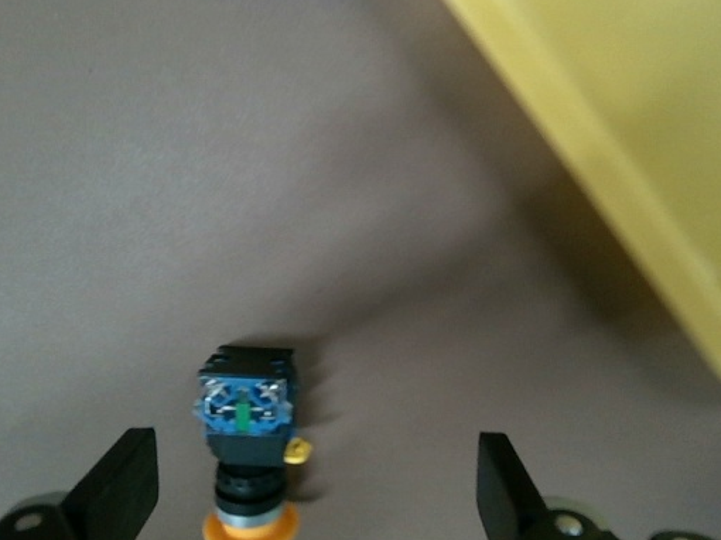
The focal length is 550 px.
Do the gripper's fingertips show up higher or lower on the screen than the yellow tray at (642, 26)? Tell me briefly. The gripper's fingertips are lower in the 2D image.
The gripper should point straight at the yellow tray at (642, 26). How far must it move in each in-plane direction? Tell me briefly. Just 114 mm right and 134 mm up.
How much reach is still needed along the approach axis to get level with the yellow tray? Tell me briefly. 47 mm forward.
